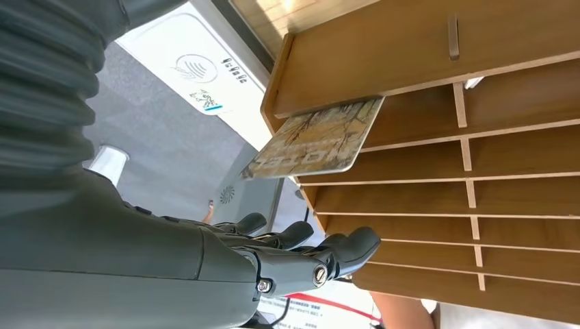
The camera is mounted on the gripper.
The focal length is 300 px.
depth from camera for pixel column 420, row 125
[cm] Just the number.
15.2
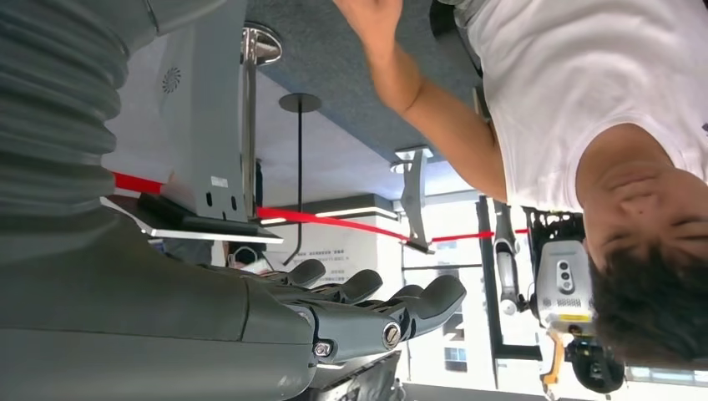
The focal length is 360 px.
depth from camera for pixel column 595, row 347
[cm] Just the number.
147.0
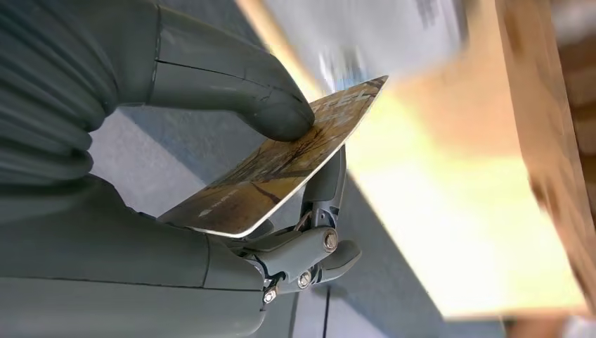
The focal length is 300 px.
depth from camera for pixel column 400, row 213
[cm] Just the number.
31.1
